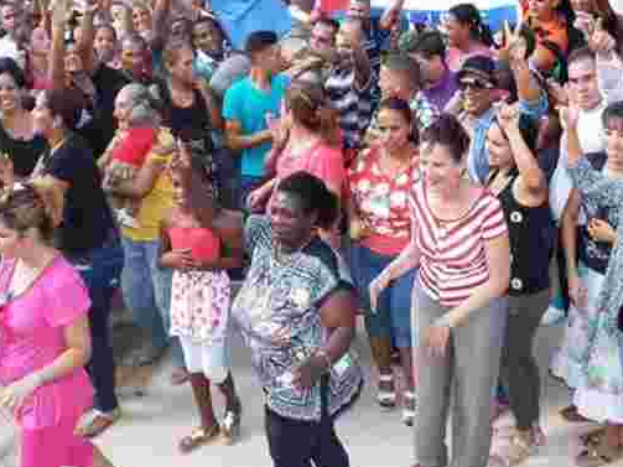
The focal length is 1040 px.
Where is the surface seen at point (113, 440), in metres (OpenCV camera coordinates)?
(-1.00, 1.04, 5.22)

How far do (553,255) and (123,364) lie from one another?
2636 millimetres

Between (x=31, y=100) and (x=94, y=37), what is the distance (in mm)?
1004

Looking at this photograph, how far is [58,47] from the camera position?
5717 mm

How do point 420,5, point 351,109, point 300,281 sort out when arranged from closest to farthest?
point 300,281 < point 351,109 < point 420,5

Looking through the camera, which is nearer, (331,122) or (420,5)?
(331,122)

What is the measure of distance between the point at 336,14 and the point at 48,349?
194 inches

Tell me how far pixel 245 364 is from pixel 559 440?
1.86m

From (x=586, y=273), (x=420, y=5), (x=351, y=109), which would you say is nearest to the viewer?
(x=586, y=273)

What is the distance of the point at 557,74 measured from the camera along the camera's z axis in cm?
651

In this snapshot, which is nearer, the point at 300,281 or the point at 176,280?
the point at 300,281

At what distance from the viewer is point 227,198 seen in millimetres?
6543

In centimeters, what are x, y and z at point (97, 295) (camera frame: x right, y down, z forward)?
(-106, 31, 514)

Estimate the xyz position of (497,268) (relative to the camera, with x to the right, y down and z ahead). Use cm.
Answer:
(71, 13, 401)

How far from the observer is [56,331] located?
12.4ft

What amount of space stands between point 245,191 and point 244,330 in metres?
2.36

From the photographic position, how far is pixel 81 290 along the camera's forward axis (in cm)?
379

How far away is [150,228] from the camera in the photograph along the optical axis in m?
5.38

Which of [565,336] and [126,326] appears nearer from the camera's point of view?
[565,336]

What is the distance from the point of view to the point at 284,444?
3.98 meters

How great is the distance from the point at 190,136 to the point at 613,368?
2837 millimetres

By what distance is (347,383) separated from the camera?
4.00m

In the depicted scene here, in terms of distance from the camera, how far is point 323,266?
383 centimetres
